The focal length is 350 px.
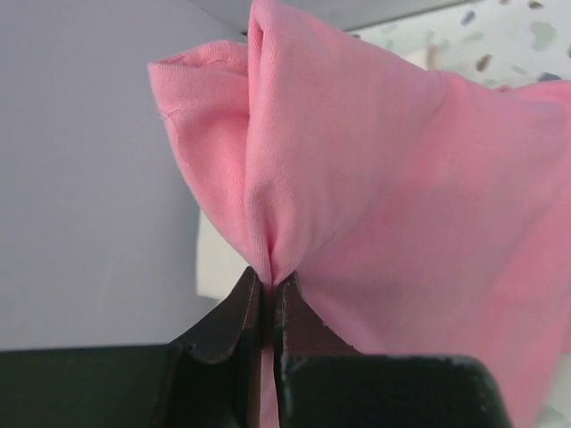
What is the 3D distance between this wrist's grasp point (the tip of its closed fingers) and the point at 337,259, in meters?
0.03

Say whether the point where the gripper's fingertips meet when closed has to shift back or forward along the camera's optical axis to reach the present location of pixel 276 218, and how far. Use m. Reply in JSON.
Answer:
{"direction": "back", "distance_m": 0.034}

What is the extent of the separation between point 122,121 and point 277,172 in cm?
30.0

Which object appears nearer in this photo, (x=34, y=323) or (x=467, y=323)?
(x=467, y=323)

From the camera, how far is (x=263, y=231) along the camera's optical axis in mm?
112

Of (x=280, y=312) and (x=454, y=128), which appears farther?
(x=454, y=128)

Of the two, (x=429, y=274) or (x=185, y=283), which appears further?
(x=185, y=283)

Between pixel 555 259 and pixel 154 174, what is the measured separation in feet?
1.20

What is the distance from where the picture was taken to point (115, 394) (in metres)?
0.03

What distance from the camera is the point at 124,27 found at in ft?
1.11

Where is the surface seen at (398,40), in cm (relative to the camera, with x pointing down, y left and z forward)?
(-15.7, -9.5, 30.8)

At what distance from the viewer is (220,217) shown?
11.8cm

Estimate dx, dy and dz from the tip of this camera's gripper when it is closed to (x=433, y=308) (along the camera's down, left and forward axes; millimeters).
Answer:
(24, -83, 34)

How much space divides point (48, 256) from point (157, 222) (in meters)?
0.11

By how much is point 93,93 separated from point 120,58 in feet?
0.15

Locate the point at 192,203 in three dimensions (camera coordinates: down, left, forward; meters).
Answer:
(-0.016, 0.121, 0.425)

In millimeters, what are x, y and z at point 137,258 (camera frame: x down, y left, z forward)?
(46, 170, 383)

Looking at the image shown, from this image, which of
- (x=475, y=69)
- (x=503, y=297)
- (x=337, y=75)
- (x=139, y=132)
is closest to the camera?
(x=337, y=75)

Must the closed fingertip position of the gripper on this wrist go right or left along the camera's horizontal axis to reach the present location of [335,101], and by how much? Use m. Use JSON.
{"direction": "right", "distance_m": 0.026}

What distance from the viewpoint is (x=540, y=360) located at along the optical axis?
205 mm

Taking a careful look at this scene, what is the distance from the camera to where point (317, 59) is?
0.432ft

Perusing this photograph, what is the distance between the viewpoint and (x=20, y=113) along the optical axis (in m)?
0.29

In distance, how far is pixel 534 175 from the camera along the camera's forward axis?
0.696 feet

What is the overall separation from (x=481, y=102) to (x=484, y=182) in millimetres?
51

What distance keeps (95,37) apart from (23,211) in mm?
172

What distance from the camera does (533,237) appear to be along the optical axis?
21.0 centimetres

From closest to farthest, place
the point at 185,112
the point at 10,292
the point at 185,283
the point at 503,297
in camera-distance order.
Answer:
the point at 185,112
the point at 503,297
the point at 10,292
the point at 185,283
